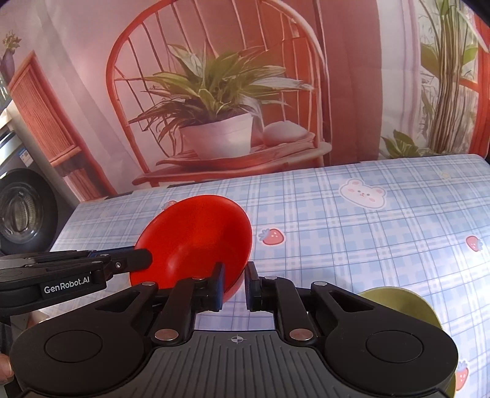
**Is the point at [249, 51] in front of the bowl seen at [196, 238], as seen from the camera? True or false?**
false

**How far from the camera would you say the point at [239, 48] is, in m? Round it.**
0.31 m

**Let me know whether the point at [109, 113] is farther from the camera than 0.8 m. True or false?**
false

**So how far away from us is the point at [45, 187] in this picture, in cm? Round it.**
99 cm

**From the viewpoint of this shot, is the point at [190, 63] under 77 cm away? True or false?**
true

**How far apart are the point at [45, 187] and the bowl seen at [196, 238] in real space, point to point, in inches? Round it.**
53 in

